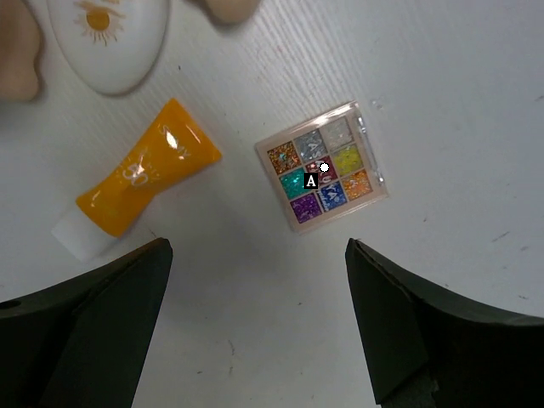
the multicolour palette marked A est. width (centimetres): 6.9
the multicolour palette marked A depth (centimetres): 22.6
